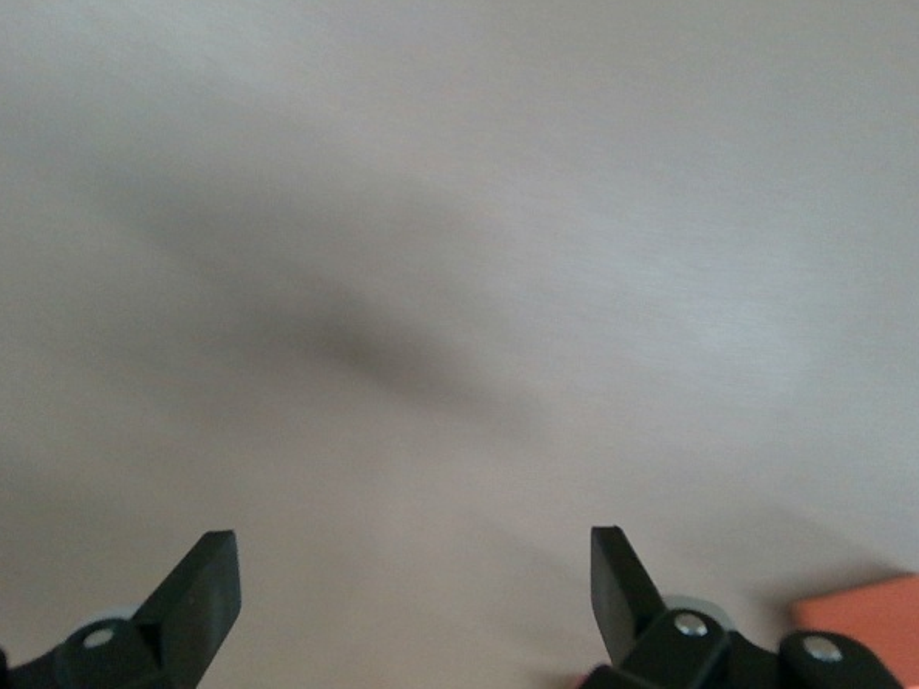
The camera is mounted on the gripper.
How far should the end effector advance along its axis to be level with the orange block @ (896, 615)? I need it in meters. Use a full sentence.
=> The forward distance from the fingertips along the gripper's pointing direction to the orange block @ (896, 615) is 0.093 m.
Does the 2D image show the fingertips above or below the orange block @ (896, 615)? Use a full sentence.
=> The fingertips appear above the orange block @ (896, 615) in the 2D image.
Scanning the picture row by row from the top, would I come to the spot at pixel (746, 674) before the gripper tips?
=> No.
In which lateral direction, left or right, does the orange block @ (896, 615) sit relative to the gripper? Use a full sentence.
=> In this image, the orange block @ (896, 615) sits on the gripper's right.
